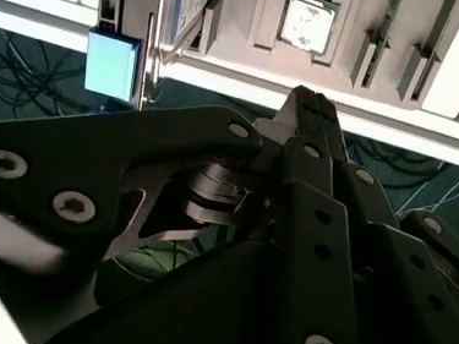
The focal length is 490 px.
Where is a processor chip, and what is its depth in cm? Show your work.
Pixel: (309, 21)
Edges: (285, 16), (330, 31)
Apparent size = √((330 - 285)² + (31 - 16)²) = 47 px
Actual size ≈ 3.2 cm
Depth = focal length × actual size / apparent size = 490 × 3.2 / 47 = 33.4 cm
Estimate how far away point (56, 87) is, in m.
1.309
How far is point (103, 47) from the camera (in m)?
0.194
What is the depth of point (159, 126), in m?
0.101
